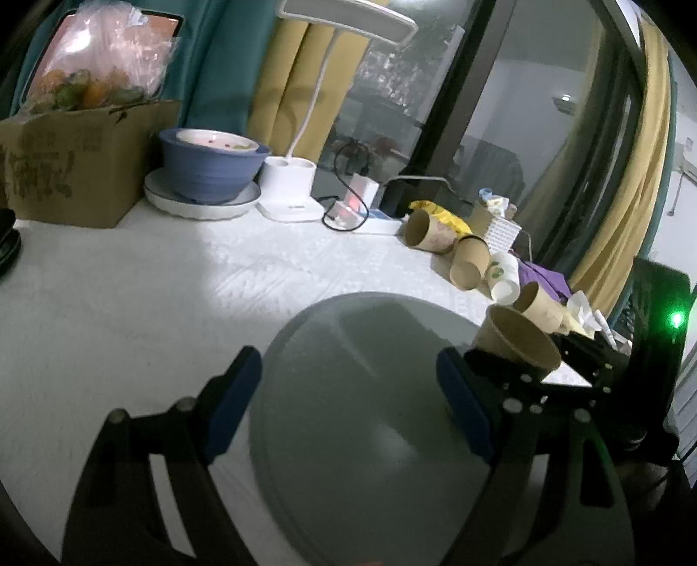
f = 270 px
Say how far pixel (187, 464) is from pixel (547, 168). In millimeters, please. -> 1206 millimetres
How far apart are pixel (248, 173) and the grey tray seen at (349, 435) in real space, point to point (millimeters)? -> 316 millimetres
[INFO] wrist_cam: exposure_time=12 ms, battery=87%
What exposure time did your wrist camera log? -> The logged exposure time was 12 ms.
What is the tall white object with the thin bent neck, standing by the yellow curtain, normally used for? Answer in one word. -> Lighting
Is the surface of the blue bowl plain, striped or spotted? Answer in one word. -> Plain
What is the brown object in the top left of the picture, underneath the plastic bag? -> A cardboard box
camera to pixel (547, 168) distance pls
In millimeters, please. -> 762 millimetres
